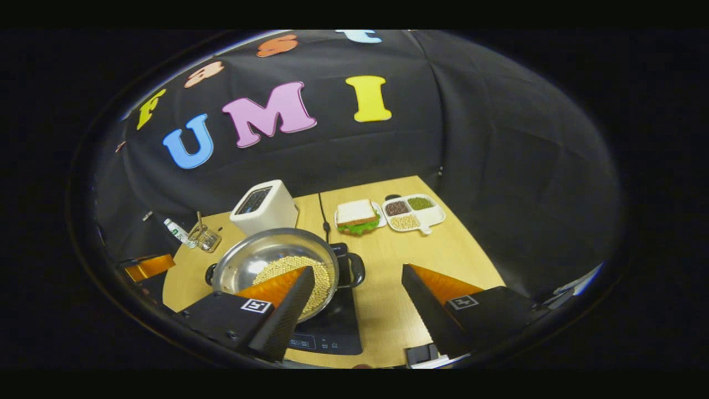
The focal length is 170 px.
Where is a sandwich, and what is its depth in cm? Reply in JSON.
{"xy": [358, 216], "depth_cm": 39.4}
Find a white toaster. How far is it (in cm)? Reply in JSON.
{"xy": [264, 211], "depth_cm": 35.1}
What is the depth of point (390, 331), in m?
0.197
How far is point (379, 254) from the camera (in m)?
0.342
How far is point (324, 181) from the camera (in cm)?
66.5
